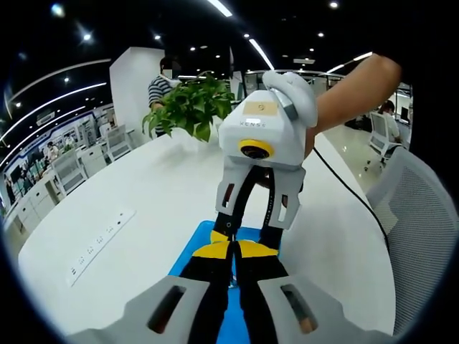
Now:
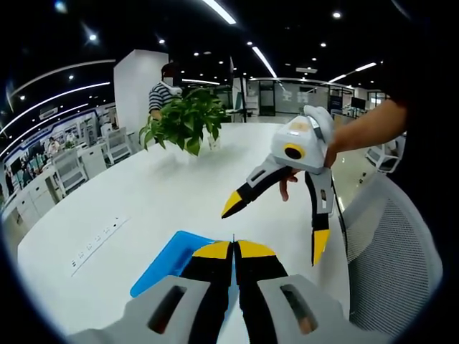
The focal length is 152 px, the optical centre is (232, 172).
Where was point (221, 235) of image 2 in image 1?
[251, 223]
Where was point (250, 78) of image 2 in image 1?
[247, 71]
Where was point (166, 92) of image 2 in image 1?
[166, 85]
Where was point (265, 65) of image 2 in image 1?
[262, 57]
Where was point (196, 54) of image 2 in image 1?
[192, 48]
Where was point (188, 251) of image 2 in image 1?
hidden
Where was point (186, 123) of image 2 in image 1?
[196, 106]
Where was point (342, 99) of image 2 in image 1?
hidden
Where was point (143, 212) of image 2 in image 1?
[152, 205]
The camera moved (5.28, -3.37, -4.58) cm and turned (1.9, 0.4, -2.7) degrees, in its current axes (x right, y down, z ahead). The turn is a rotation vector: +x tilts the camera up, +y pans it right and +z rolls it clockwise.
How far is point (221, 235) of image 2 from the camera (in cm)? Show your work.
Same point in image 1: (251, 223)
Lens distortion: small
With the camera's turn undone = (251, 223) rotated by (-1.9, -0.4, 2.7) degrees = (248, 229)
Parallax in x = 248 - 221 = 27 px
Pixels from centre = 248 - 232 = 16 px
Depth = (focal length * move right - pixels from centre * move ahead) / parallax = (152 * 5.28 - 16 * (-4.58)) / 27 = (802.56 - (-73.28)) / 27 = 875.84 / 27 = 32.4 cm
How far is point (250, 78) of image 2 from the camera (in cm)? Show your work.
Same point in image 1: (247, 71)
Lens distortion: too large to triangulate
Depth by eye ≈ 539.7 cm
